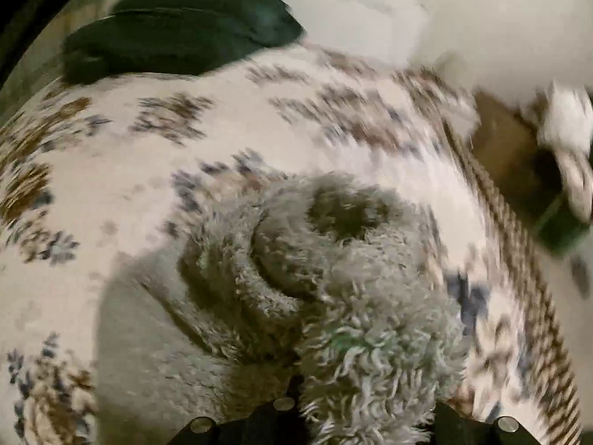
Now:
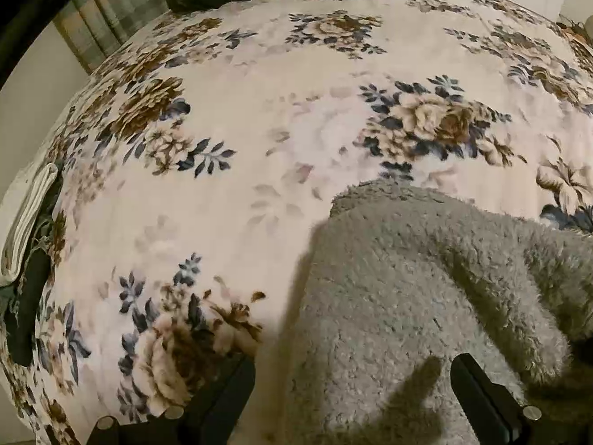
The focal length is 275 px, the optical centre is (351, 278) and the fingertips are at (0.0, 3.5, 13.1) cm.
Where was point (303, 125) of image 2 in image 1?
[127, 217]
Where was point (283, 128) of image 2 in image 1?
[113, 220]
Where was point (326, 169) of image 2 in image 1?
[138, 255]
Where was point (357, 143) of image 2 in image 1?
[160, 229]
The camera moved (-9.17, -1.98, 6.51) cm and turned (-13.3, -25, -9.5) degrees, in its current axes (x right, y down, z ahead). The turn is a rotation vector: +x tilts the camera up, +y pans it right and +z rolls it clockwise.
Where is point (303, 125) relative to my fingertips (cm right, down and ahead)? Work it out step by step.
In image 1: (127, 217)
Lens distortion: too large to triangulate
Depth ≈ 27.6 cm
Right of the camera ≈ -5.5 cm
Down from the camera ≈ -17.5 cm
Offset = (right, down, depth) − fingertips = (-5.5, -17.5, 27.6) − (0.0, 3.5, 13.1) = (-5.5, -21.0, 14.5) cm
Would closing now pinch that exact spot? no
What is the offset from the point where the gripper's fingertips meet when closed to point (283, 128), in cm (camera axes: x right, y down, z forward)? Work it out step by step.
In image 1: (113, 220)
Lens distortion: too large to triangulate
Depth ≈ 27.6 cm
Right of the camera ≈ -7.9 cm
Down from the camera ≈ -17.4 cm
Offset = (right, down, depth) − fingertips = (-7.9, -17.4, 27.6) − (0.0, 3.5, 13.1) = (-7.9, -20.9, 14.5) cm
Would closing now pinch that exact spot? no
